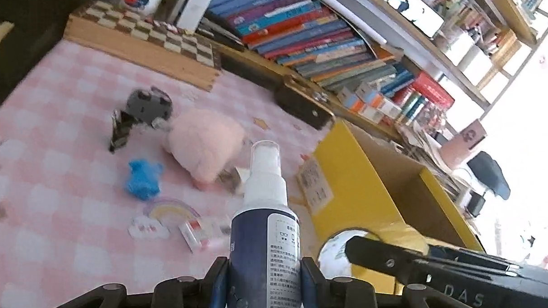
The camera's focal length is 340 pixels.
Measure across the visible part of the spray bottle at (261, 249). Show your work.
Physical span ≈ 3.0 cm
Edge pixels: (229, 249), (300, 249)
Apparent span = 300 - 229 = 71 px
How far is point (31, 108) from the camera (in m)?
0.32
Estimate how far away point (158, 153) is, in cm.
39.5
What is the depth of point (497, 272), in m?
0.15
